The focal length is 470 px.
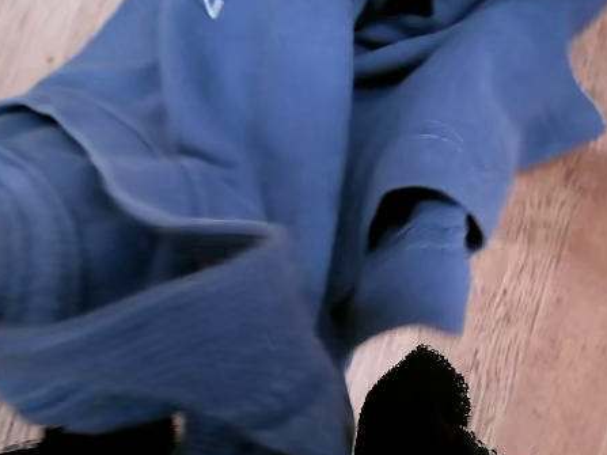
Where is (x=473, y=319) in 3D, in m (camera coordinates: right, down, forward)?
(0.093, 0.051, 0.252)

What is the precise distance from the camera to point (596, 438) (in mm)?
270

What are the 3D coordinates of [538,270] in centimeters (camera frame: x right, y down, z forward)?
(13.0, 2.4, 25.0)

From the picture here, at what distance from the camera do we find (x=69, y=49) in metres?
0.217

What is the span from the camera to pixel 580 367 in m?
0.261

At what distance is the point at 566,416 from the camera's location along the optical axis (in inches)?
10.45

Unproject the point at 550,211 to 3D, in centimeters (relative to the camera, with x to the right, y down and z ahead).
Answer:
(13.6, -0.9, 24.6)

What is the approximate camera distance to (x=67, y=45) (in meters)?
0.217

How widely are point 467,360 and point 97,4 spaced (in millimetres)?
253

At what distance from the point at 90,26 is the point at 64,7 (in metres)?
0.013

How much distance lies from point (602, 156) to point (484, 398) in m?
0.150

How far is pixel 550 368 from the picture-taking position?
10.23 inches

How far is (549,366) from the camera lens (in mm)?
259

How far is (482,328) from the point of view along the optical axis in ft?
0.829

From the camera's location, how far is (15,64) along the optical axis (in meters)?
0.216
